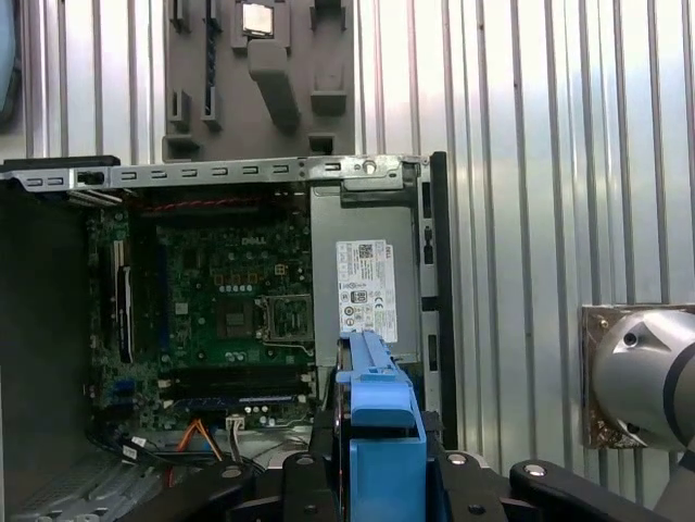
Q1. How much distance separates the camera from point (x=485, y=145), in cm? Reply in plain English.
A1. Maybe 49.4 cm.

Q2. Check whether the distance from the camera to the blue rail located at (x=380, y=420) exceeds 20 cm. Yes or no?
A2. No.

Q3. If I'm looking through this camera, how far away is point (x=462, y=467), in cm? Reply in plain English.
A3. The camera is 10.9 cm from point (x=462, y=467).

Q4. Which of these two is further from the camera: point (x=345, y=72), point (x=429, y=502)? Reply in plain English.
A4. Point (x=345, y=72), I'd say.

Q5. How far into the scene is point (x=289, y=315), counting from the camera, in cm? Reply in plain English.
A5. Close to 46.0 cm.

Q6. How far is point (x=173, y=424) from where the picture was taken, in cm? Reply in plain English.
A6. 45.7 cm, roughly.

